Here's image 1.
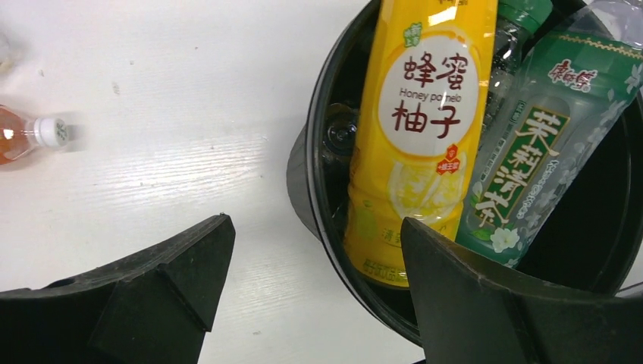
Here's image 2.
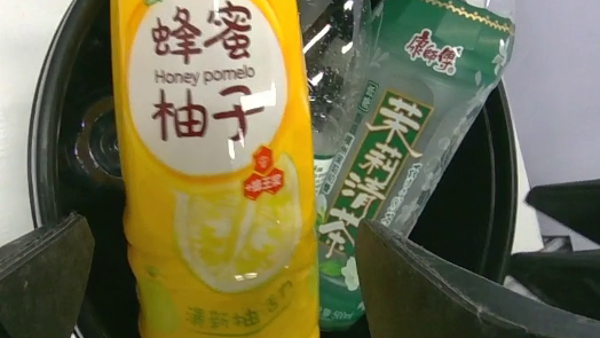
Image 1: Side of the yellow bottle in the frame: right.
